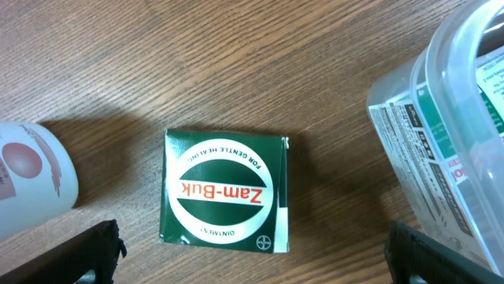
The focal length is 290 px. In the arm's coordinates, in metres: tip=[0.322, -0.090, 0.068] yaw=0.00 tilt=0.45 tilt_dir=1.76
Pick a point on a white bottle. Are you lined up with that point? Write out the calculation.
White bottle: pixel (11, 182)
Where the gripper would land: (261, 197)
Error right in the picture ≈ -0.119 m
Error up in the picture ≈ 0.008 m
Picture right, in the arm's axes = (cos(yaw), sin(yaw)) = (cos(0.00), sin(0.00)) = (1.000, 0.000)
Picture up, in the arm's axes = (-sin(yaw), cos(yaw)) = (0.000, 1.000)
Move = error right · picture right + error up · picture up = -0.119 · (1.000, 0.000) + 0.008 · (0.000, 1.000) = (-0.119, 0.008) m
New position = tip + move = (0.322, -0.090) + (-0.119, 0.008) = (0.203, -0.082) m
Distance to move = √((-0.119)² + 0.008²) = 0.119 m
Lined up (within 0.02 m)? 0.119 ≥ 0.02, so no
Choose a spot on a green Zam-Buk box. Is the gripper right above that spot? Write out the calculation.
Green Zam-Buk box: pixel (226, 191)
Where the gripper would land: (261, 197)
Error right in the picture ≈ -0.019 m
Error up in the picture ≈ 0.002 m
Picture right, in the arm's axes = (cos(yaw), sin(yaw)) = (cos(0.00), sin(0.00)) = (1.000, 0.000)
Picture up, in the arm's axes = (-sin(yaw), cos(yaw)) = (0.000, 1.000)
Move = error right · picture right + error up · picture up = -0.019 · (1.000, 0.000) + 0.002 · (0.000, 1.000) = (-0.019, 0.002) m
New position = tip + move = (0.322, -0.090) + (-0.019, 0.002) = (0.303, -0.088) m
Distance to move = √((-0.019)² + 0.002²) = 0.019 m
Lined up (within 0.02 m)? 0.019 < 0.02, so yes
